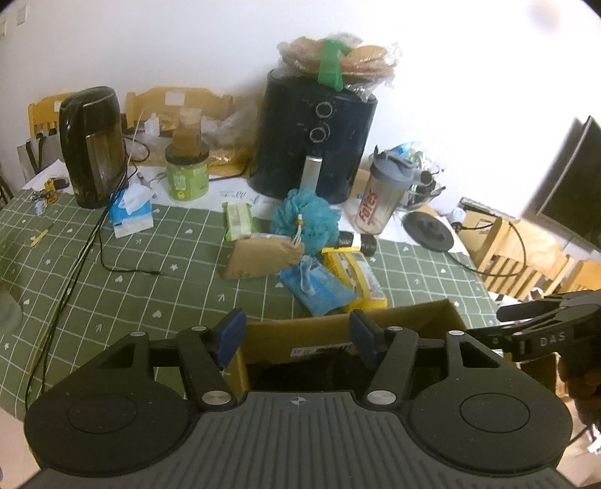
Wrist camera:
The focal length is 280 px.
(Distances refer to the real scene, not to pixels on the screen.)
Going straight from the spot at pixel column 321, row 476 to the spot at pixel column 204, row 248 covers 20.1 in.
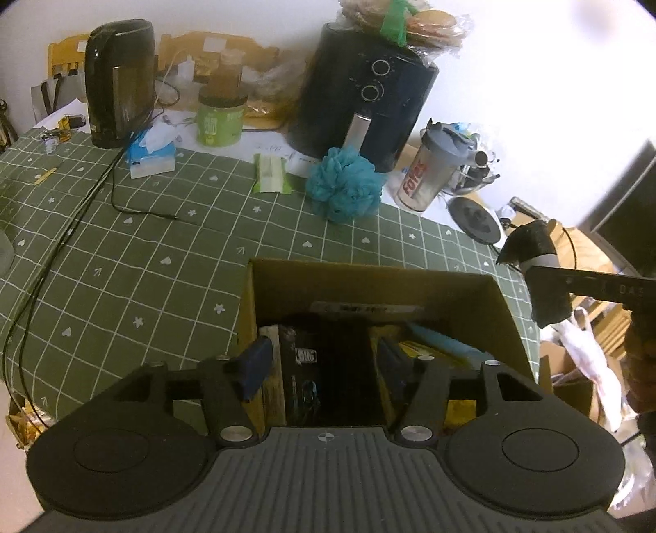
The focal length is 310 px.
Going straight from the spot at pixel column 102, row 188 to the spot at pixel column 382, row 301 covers 19.6 in.
